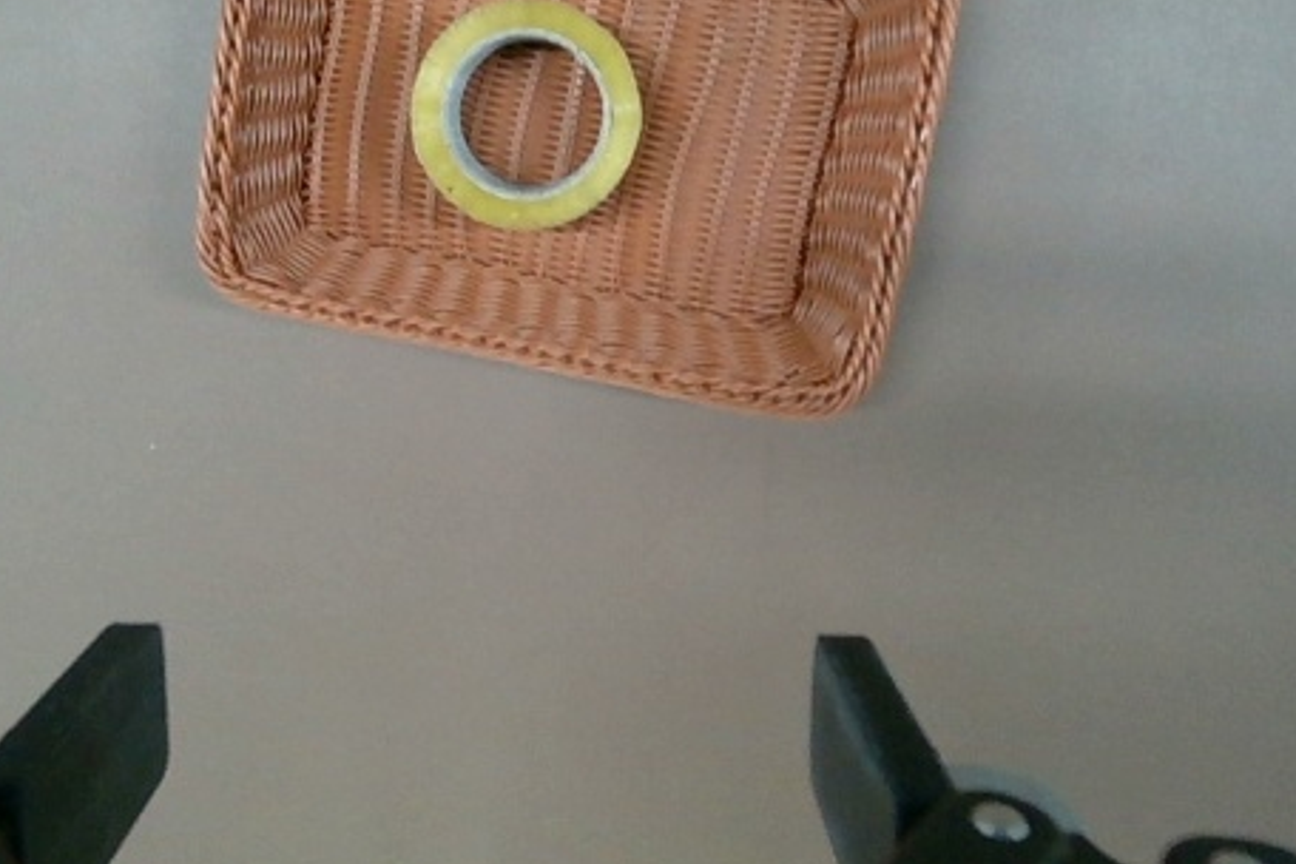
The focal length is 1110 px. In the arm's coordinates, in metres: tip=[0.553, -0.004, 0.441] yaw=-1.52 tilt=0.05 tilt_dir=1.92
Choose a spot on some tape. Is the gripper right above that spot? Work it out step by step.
Tape: pixel (510, 24)
Spot straight below the gripper: (582, 315)
Error right in the picture ~ -0.032 m
Error up in the picture ~ 0.149 m
Picture right, in the arm's axes = (cos(yaw), sin(yaw)) = (cos(-1.52), sin(-1.52)) = (0.051, -0.999)
Picture up, in the arm's axes = (-sin(yaw), cos(yaw)) = (0.999, 0.051)
Move = error right * picture right + error up * picture up = -0.032 * (0.051, -0.999) + 0.149 * (0.999, 0.051) = (0.147, 0.040) m
Target = tip + move = (0.553, -0.004) + (0.147, 0.040) = (0.700, 0.036) m
Length of the move = sqrt(0.147**2 + 0.040**2) = 0.152 m
Lined up (within 0.02 m)? 0.152 >= 0.02, so no
